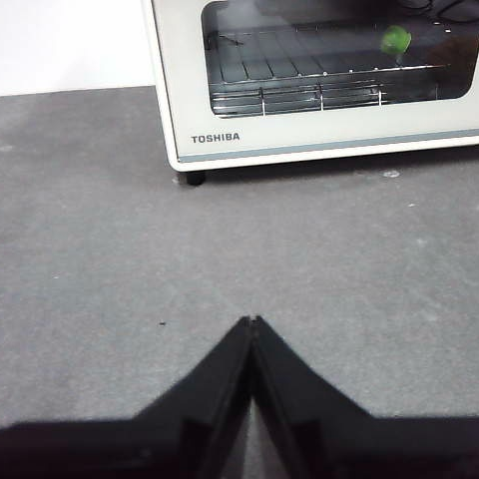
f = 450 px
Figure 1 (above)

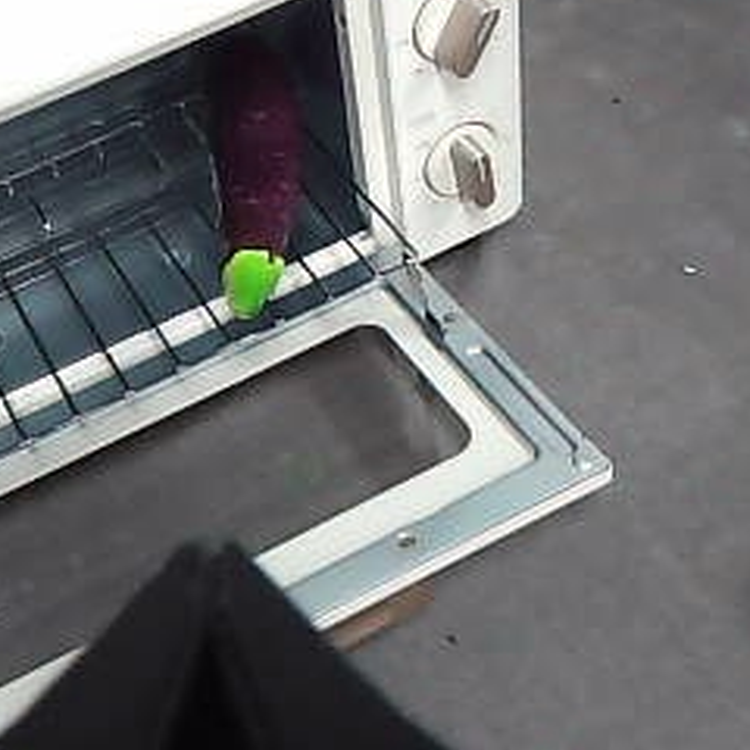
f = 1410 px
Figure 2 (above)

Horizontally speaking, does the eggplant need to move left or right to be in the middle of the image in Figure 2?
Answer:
right
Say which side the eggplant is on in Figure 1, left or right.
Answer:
right
